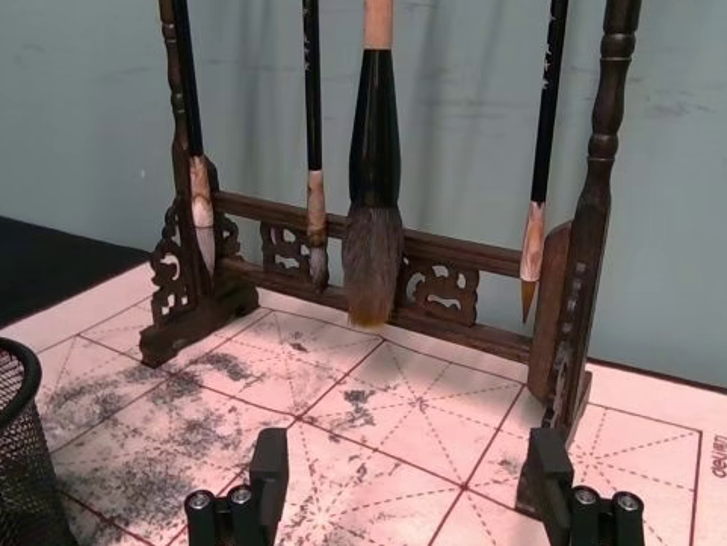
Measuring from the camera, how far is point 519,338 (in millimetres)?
297

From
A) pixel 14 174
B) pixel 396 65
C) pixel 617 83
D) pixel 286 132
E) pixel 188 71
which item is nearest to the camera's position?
pixel 617 83

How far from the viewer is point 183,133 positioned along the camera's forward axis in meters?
0.35

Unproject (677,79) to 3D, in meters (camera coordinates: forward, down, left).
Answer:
(0.315, -0.106, -0.172)

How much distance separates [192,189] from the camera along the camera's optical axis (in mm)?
355

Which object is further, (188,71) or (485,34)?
(485,34)

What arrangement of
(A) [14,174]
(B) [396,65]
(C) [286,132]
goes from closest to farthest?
(B) [396,65] < (C) [286,132] < (A) [14,174]

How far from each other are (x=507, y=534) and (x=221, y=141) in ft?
1.19

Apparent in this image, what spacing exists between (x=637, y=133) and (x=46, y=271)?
480 millimetres

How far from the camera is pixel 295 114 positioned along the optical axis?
0.44 meters

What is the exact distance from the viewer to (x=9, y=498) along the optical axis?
203 millimetres

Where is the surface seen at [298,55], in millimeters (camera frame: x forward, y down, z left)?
(424, -156, 46)

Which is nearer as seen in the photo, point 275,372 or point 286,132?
point 275,372

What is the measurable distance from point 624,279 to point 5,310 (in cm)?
44.7

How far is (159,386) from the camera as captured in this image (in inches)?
14.37

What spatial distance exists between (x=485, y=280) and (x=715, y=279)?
13.6 centimetres

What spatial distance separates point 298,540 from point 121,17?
0.43 metres

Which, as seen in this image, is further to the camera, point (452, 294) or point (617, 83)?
point (452, 294)

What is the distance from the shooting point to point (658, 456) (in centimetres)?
29.9

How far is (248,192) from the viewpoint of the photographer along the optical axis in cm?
49.3

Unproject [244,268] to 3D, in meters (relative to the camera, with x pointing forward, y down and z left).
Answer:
(0.381, -0.003, 0.076)

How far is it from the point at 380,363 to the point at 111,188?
341mm

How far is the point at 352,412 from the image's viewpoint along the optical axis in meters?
0.34
